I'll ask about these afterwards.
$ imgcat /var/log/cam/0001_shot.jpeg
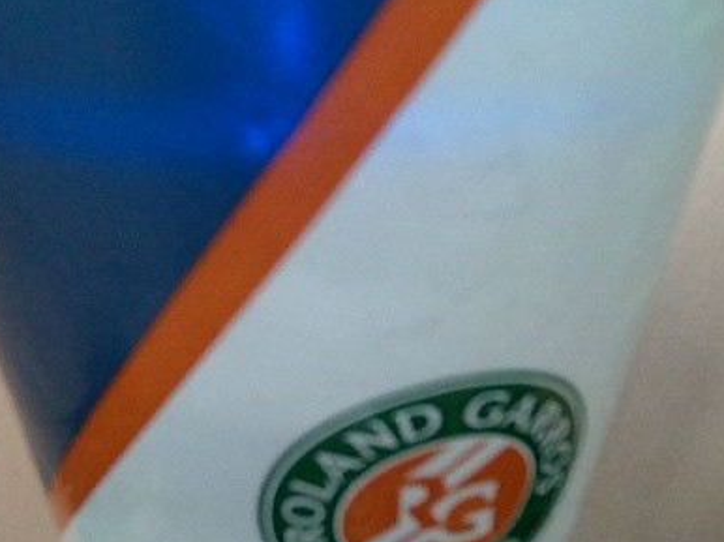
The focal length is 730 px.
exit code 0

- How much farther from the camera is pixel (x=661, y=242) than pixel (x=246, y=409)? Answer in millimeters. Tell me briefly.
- Roughly 83 mm farther from the camera.
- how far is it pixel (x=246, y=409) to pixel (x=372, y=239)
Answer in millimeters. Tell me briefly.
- Best guess: 21 mm.
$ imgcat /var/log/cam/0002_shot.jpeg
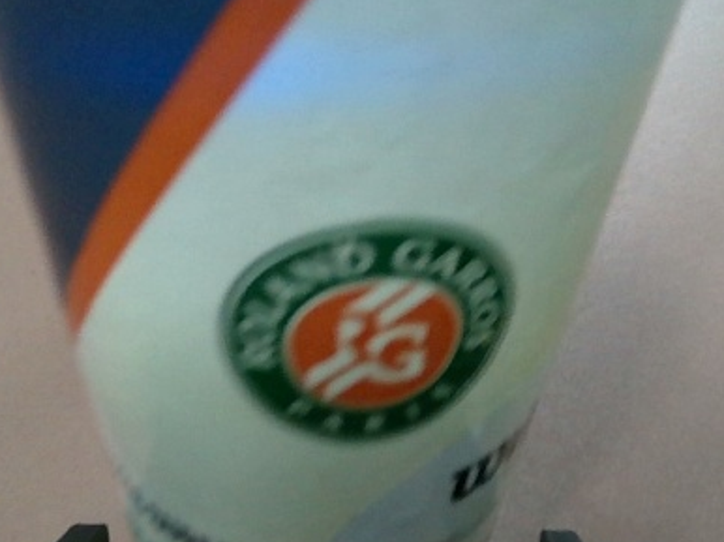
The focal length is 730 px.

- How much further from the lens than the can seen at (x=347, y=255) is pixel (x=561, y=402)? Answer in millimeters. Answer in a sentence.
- That's about 156 mm.
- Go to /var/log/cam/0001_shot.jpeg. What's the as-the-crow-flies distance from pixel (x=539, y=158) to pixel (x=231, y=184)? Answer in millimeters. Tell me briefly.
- About 26 mm, straight-line.
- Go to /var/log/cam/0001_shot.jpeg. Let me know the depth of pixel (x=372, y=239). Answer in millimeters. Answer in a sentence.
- That's 62 mm.
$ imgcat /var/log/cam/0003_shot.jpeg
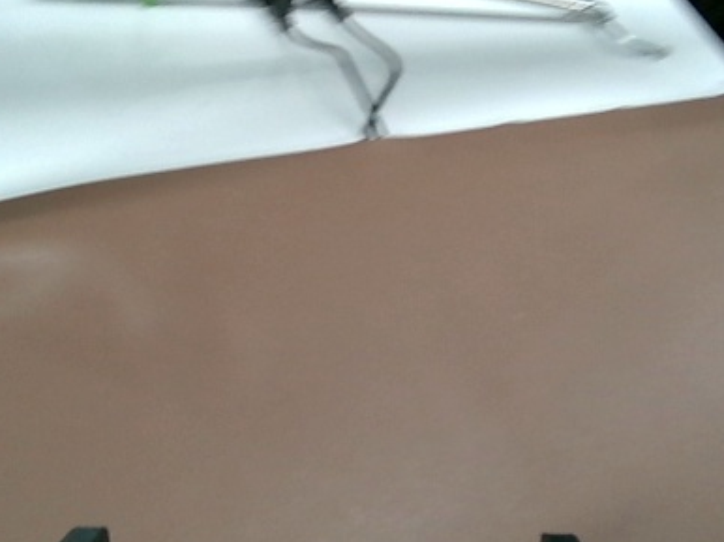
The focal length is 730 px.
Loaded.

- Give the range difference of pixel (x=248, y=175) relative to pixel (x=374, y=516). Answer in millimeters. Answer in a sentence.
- It's 155 mm farther away.
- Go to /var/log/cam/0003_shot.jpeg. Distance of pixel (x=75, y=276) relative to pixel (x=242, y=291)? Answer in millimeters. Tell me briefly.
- Around 137 mm.
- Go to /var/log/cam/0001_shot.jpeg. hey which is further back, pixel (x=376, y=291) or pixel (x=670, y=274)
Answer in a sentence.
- That would be pixel (x=670, y=274).
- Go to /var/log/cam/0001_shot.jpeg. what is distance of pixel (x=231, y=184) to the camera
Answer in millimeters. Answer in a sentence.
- The depth is 59 mm.
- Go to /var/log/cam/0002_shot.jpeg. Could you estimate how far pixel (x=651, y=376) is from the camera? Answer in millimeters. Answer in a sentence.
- That's 225 mm.
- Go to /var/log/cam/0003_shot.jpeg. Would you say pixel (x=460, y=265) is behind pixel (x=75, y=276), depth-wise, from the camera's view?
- Yes
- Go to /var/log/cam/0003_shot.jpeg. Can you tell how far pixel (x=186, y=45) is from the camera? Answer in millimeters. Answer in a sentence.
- It's roughly 799 mm from the lens.
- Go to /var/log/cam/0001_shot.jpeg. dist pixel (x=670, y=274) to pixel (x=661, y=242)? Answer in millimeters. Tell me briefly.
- About 180 mm.
